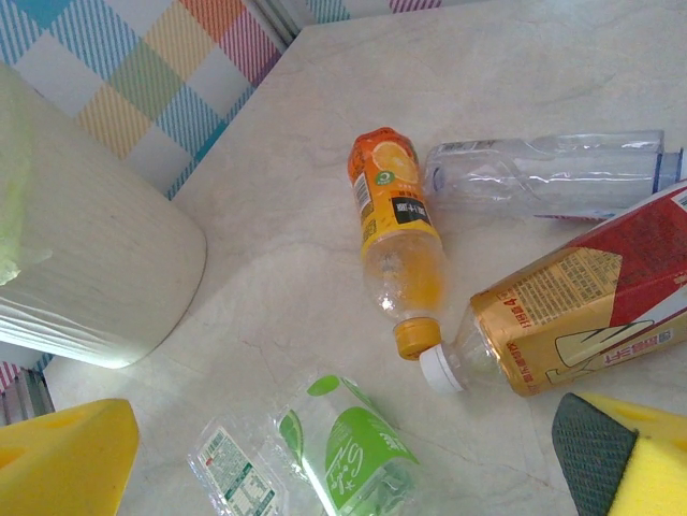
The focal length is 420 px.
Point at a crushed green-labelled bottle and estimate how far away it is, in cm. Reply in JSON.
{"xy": [360, 452], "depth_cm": 24.0}
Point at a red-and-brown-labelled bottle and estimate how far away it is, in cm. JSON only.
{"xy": [580, 311], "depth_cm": 21.0}
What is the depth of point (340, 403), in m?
0.266
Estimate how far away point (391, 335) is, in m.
0.335
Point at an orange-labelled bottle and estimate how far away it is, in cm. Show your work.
Location: (396, 237)
Endpoints: (361, 254), (437, 232)
Apparent size = √((437 - 361)² + (254 - 232)²) = 79 px
Physical size ≈ 5.9 cm
Distance = focal length × physical size / apparent size = 420 × 5.9 / 79 = 31.4 cm
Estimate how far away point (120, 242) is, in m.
0.427
